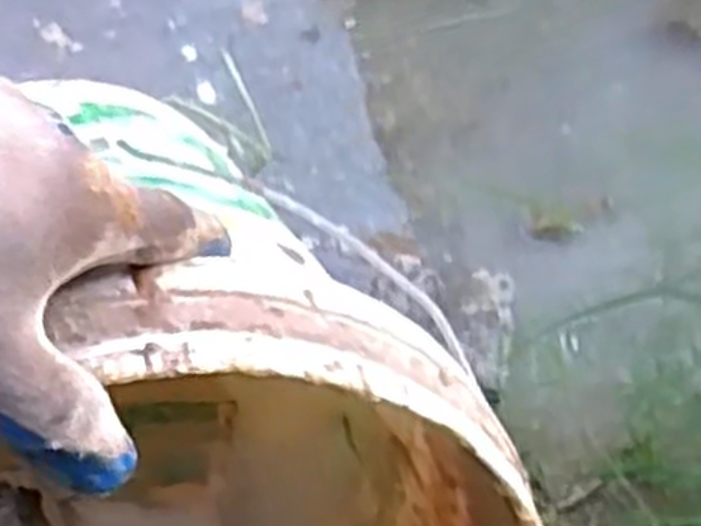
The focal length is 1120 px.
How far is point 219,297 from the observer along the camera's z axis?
1.207ft

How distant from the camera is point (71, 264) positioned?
1.053 feet

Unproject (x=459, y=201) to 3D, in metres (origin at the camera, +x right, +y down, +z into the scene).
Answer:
(0.076, -0.045, 0.908)

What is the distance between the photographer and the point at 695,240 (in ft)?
3.000

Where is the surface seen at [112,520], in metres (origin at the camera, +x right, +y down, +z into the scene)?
(-0.114, 0.125, 0.530)

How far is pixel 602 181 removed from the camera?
932 mm

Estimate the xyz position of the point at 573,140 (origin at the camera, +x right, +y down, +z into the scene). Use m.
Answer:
(0.162, -0.091, 0.949)

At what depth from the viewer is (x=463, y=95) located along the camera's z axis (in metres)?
0.956

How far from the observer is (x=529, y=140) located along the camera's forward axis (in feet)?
3.109

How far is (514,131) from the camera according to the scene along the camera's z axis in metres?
0.950

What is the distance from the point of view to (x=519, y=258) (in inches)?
34.22

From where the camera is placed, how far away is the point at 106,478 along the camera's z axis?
12.85 inches
